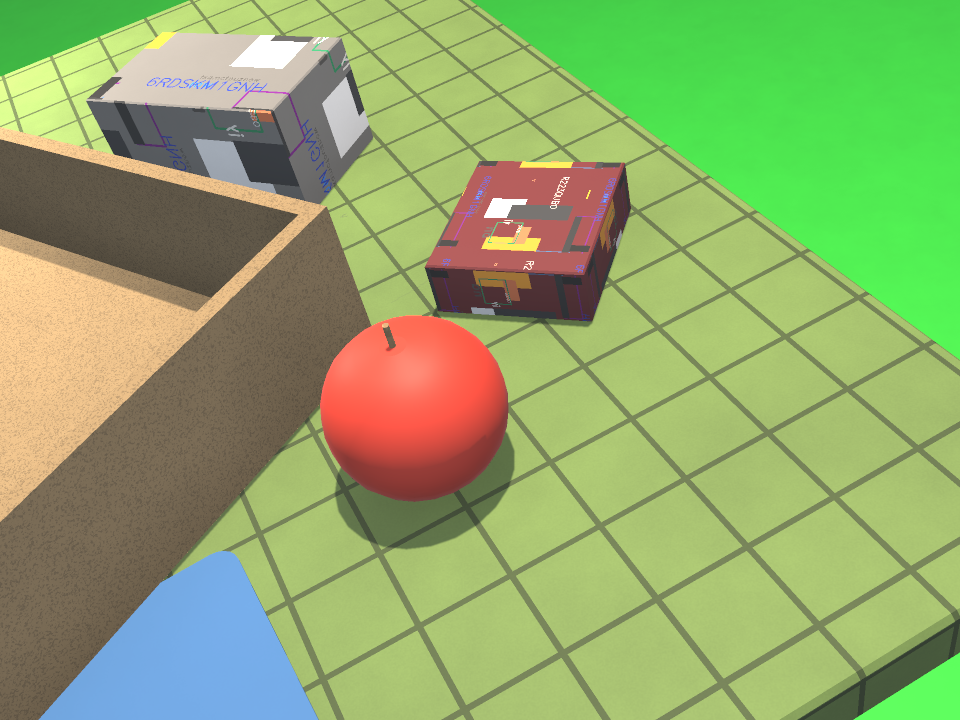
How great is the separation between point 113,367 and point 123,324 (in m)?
0.031

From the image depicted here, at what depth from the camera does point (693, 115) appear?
5.646ft

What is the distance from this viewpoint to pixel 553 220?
1.547ft

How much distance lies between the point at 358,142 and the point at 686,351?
24.8 centimetres

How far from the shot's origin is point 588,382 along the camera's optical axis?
436 mm

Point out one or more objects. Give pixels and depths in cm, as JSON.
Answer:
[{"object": "box", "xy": [239, 110], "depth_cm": 52.9}]

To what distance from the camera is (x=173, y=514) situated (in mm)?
400

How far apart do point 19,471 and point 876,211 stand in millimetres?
1276

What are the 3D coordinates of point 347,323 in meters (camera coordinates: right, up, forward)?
(-0.057, 0.016, 0.458)

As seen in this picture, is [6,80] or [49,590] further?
[6,80]

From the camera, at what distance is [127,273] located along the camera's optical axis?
55.1cm

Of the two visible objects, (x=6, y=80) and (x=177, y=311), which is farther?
(x=6, y=80)

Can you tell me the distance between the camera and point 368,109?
2.073 ft

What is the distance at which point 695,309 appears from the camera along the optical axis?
454 mm

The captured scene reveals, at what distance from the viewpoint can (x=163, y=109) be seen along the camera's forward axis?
1.810ft

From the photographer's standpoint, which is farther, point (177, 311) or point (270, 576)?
point (177, 311)

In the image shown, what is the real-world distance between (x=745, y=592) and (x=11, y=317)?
0.392 m

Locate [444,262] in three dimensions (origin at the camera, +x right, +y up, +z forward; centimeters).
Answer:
(-1.6, 4.3, 46.6)
